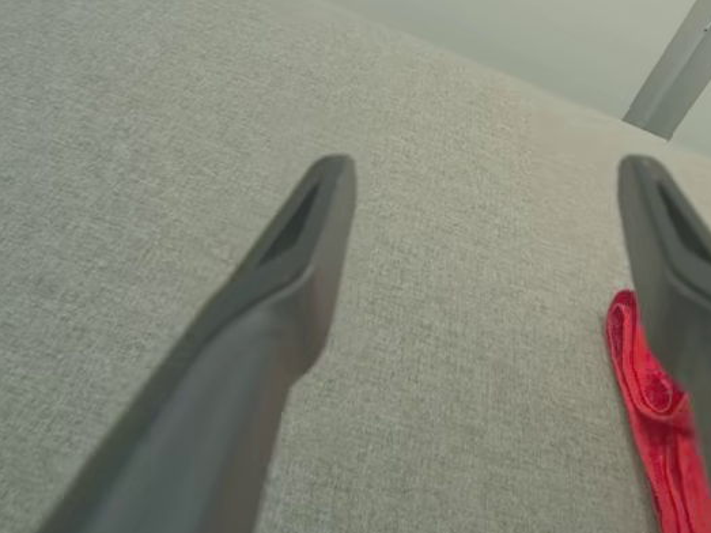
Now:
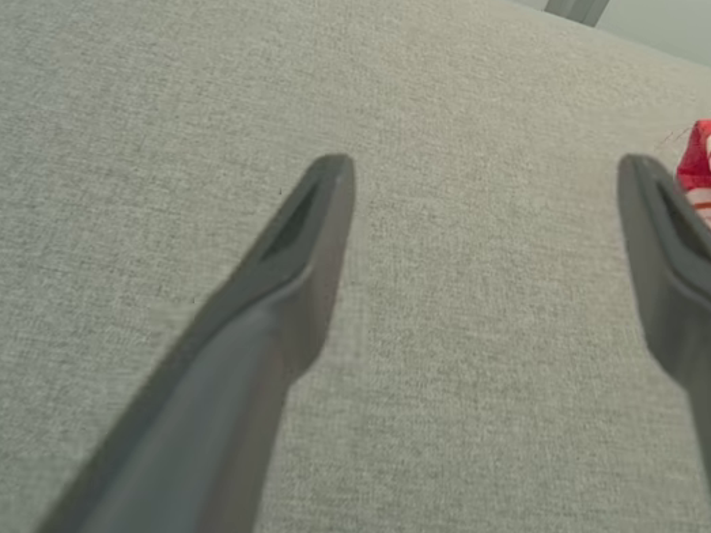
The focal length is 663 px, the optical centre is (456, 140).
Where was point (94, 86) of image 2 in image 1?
[274, 165]
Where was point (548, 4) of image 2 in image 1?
[627, 113]
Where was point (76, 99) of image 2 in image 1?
[262, 176]
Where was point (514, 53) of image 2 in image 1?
[608, 164]
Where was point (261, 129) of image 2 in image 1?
[403, 215]
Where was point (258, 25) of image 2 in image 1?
[398, 123]
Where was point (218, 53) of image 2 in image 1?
[367, 145]
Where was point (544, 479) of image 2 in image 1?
out of view
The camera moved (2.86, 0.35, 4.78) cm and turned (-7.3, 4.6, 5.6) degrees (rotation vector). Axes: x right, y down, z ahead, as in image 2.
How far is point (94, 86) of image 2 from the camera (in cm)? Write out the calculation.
In image 1: (274, 165)
Lens distortion: small
With the camera's turn undone = (274, 165) rotated by (7.3, -4.6, -5.6) degrees = (214, 101)
Shift in x = 214 - 94 = 120 px
Pixels from centre = 214 - 456 = -242 px
Depth = (focal length * move right - pixels from centre * move ahead) / shift = (663 * 2.86 - (-242) * 4.78) / 120 = (1896.18 - (-1156.76)) / 120 = 3052.94 / 120 = 25.4 cm
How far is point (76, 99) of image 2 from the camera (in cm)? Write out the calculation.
In image 1: (262, 176)
Lens distortion: small
With the camera's turn undone = (262, 176) rotated by (7.3, -4.6, -5.6) degrees = (203, 113)
Shift in x = 203 - 76 = 127 px
Pixels from centre = 203 - 456 = -253 px
Depth = (focal length * move right - pixels from centre * move ahead) / shift = (663 * 2.86 - (-253) * 4.78) / 127 = (1896.18 - (-1209.34)) / 127 = 3105.52 / 127 = 24.5 cm
